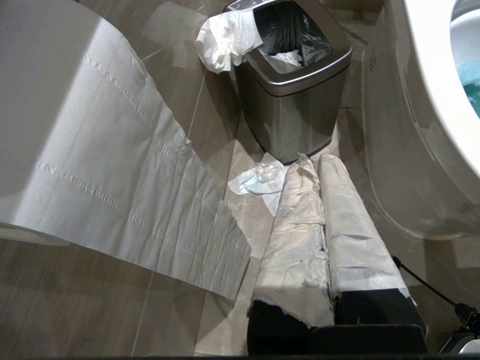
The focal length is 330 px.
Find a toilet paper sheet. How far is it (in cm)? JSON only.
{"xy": [90, 150], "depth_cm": 16.0}
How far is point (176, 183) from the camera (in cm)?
25.5
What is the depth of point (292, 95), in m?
0.571
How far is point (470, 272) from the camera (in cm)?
75.2
